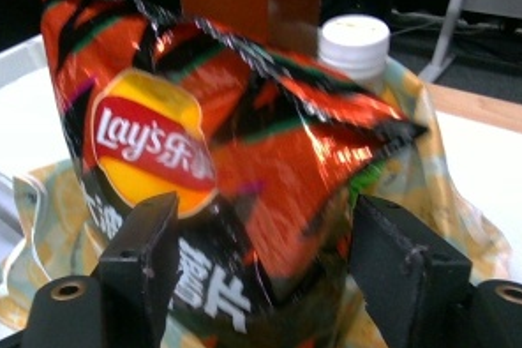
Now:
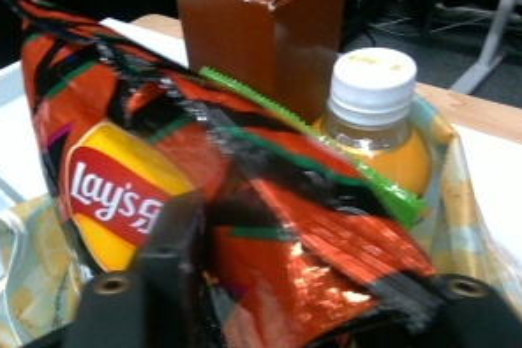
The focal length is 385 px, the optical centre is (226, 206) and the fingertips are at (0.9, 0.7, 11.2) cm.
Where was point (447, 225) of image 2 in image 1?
[419, 161]
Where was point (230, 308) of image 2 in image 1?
[249, 209]
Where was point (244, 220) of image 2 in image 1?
[260, 124]
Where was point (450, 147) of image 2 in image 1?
[419, 97]
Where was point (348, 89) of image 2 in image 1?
[334, 47]
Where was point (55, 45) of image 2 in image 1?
[79, 7]
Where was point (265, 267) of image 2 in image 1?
[283, 154]
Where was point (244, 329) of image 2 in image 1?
[265, 219]
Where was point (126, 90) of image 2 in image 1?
[153, 37]
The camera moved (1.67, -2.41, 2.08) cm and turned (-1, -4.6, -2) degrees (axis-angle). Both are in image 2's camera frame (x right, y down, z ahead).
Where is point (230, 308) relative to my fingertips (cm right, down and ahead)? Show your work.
Same point in image 1: (249, 209)
Lens distortion: small
With the camera's turn undone = (249, 209) rotated by (1, 4.6, 2) degrees = (280, 204)
Disparity in y = 204 - 308 = -104 px
Pixels from centre = 204 - 206 = -2 px
Depth = (focal length · move down - pixels from centre · move ahead) / disparity = (385 · (-2.41) - (-2) · 2.08) / (-104) = (-927.85 - (-4.16)) / (-104) = -923.69 / (-104) = 8.9 cm
Right of the camera = (x - centre x) · depth / focal length = (230 - 226) · 8.9 / 385 = 0.1 cm
Down from the camera = (y - centre y) · depth / focal length = (308 - 206) · 8.9 / 385 = 2.4 cm
Offset = (right, down, depth) - fingertips = (0.1, 2.4, 8.9) - (0.9, 0.7, 11.2) = (-0.8, 1.7, -2.3) cm
Between the fingers? maybe
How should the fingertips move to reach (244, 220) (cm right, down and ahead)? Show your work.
Same point in image 1: (260, 124)
Lens distortion: small
With the camera's turn undone = (260, 124) rotated by (1, 4.6, 2) degrees = (295, 118)
Disparity in y = 118 - 220 = -102 px
Pixels from centre = 118 - 206 = -88 px
Depth = (focal length · move down - pixels from centre · move ahead) / disparity = (385 · (-2.41) - (-88) · 2.08) / (-102) = (-927.85 - (-183.04)) / (-102) = -744.81 / (-102) = 7.3 cm
Right of the camera = (x - centre x) · depth / focal length = (244 - 226) · 7.3 / 385 = 0.3 cm
Down from the camera = (y - centre y) · depth / focal length = (220 - 206) · 7.3 / 385 = 0.3 cm
Offset = (right, down, depth) - fingertips = (0.3, 0.3, 7.3) - (0.9, 0.7, 11.2) = (-0.6, -0.4, -3.9) cm
Between the fingers? maybe
